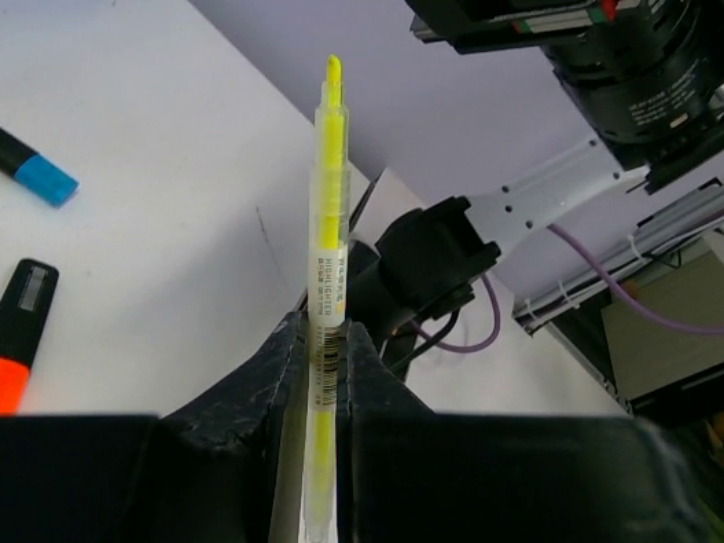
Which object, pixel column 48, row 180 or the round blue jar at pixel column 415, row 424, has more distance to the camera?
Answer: I don't see a round blue jar.
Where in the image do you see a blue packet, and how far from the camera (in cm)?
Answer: I'd need a view that shows the blue packet, and this one doesn't.
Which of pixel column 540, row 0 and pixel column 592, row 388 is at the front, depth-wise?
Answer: Pixel column 540, row 0
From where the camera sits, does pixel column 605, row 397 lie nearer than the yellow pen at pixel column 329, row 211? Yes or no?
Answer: No
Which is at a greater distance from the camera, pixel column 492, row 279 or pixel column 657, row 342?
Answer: Pixel column 657, row 342
